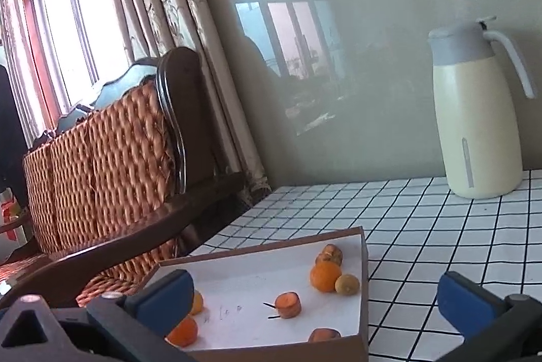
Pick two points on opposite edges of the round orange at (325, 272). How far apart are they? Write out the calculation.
Real span: about 3.8 cm
Opposite edges: (318, 290), (330, 261)
Span in pixels = sqrt((330 - 318)^2 + (290 - 261)^2) = 31 px
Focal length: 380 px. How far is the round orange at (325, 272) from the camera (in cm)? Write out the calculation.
Depth = focal length * real span / span in pixels = 380 * 3.8 / 31 = 46.6 cm
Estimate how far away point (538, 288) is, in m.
0.339
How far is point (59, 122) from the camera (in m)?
1.328
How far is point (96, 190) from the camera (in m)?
1.076
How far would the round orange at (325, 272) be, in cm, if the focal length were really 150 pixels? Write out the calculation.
Depth = focal length * real span / span in pixels = 150 * 3.8 / 31 = 18.4 cm
